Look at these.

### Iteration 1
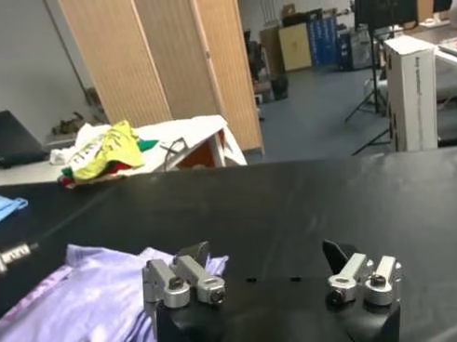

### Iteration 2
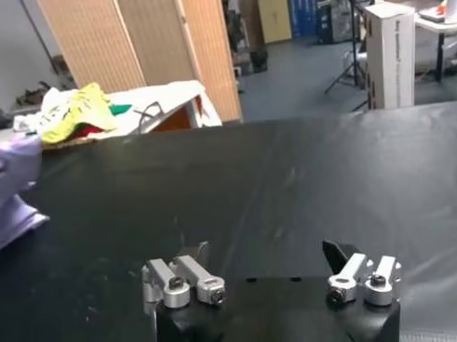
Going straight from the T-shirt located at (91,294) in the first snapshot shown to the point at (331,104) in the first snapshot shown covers 4.04 metres.
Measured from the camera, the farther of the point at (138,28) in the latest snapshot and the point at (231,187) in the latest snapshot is the point at (138,28) in the latest snapshot.
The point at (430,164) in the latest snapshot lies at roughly 0.39 metres from the camera.
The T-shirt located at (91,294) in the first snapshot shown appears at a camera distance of 0.39 metres.
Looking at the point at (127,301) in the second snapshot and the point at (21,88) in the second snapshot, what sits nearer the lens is the point at (127,301) in the second snapshot.
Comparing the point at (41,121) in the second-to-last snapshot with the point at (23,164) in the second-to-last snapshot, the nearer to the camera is the point at (23,164) in the second-to-last snapshot.
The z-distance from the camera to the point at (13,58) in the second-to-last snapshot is 3.60 metres.
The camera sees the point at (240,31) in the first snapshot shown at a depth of 2.51 metres.
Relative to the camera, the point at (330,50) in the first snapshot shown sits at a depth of 7.08 metres.
